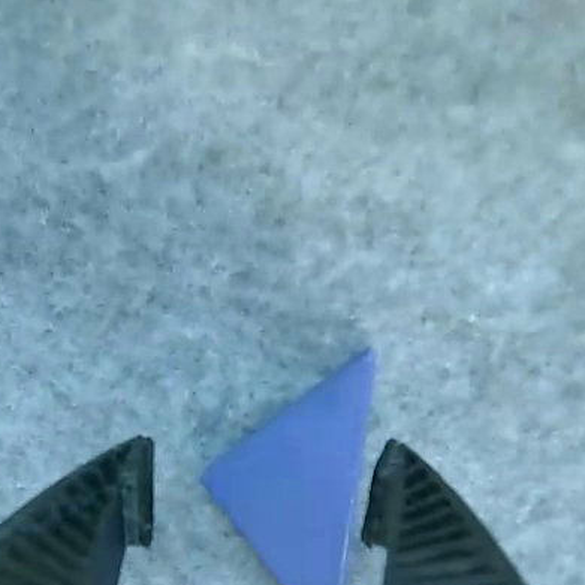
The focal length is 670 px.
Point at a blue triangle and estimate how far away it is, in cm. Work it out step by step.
Pixel: (286, 482)
Opposite edges: (204, 477), (355, 498)
Size in pixels = √((355 - 204)² + (498 - 477)²) = 152 px
Physical size ≈ 3.4 cm
Distance = focal length × physical size / size in pixels = 670 × 3.4 / 152 = 15.0 cm
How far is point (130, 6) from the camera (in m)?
0.152
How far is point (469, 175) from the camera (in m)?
0.141
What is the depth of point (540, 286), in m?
0.140
